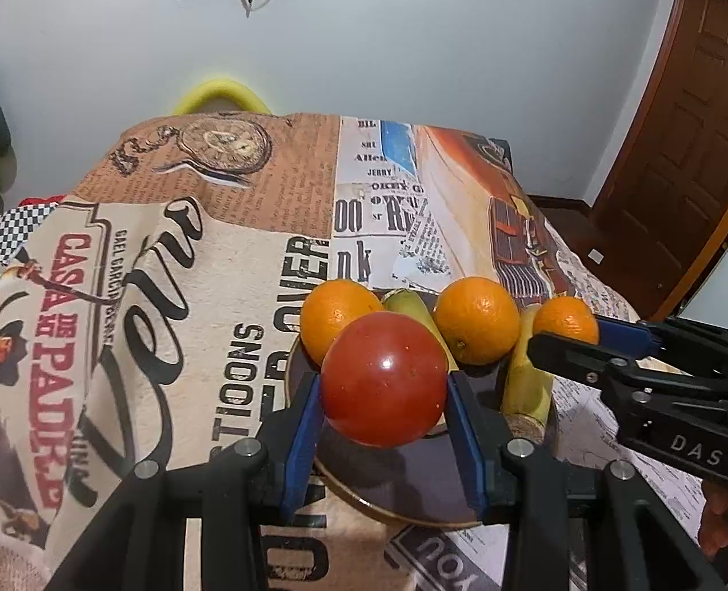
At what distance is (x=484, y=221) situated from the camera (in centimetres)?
39.2

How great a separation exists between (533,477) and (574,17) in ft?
6.01

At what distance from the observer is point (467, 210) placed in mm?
398

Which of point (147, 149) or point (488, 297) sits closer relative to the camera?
point (488, 297)

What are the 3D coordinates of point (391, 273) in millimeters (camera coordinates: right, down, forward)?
(25, -20, 327)

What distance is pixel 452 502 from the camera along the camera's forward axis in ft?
0.56

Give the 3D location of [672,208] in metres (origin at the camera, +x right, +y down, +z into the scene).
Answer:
(1.646, -0.466, 1.298)

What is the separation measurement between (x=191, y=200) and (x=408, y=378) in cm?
29.4

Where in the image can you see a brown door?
[711,151]

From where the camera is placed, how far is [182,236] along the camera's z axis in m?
0.28

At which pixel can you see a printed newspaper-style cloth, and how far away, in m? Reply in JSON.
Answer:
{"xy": [156, 295], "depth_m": 0.236}

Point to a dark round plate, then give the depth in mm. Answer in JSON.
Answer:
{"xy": [414, 485], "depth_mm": 182}

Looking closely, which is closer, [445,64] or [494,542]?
[494,542]

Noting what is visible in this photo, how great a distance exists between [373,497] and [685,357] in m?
0.18

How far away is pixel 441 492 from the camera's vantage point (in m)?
0.18

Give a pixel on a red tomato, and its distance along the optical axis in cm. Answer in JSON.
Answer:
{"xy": [383, 378], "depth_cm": 10.3}

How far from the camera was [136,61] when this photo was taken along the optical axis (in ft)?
2.51

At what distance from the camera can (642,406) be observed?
82 millimetres

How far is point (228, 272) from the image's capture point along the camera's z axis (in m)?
0.29

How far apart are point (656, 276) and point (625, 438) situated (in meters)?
2.06

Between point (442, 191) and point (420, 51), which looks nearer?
point (442, 191)
